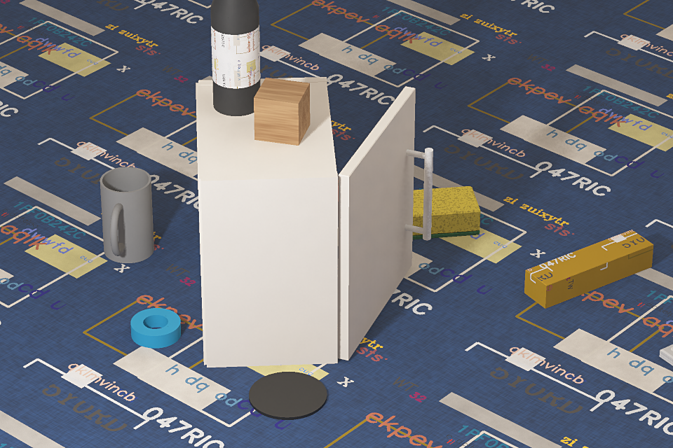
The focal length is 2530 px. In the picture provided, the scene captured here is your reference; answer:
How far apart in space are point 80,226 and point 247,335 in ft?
1.35

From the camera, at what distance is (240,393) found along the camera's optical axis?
3.13 m

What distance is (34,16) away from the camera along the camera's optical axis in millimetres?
3990

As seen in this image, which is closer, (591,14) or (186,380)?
(186,380)

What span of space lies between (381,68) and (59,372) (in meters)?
0.90

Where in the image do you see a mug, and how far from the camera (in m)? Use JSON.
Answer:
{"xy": [127, 215], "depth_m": 3.341}

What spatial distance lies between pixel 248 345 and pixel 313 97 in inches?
12.83

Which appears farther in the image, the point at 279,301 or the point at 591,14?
the point at 591,14

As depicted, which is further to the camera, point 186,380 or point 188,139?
point 188,139

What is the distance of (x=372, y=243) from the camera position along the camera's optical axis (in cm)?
318.5

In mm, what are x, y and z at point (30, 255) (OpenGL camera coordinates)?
(-411, -43, -3396)

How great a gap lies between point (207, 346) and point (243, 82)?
1.090 feet

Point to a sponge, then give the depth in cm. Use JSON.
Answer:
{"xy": [449, 212], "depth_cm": 341.8}

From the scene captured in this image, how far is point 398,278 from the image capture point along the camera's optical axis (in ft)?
10.91

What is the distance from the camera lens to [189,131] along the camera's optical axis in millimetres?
3680

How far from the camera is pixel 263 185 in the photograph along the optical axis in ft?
9.97

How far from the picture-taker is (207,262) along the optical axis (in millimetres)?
3093

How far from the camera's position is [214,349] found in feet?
10.38

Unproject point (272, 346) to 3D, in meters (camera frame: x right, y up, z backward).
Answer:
(-0.080, -0.154, -3.165)
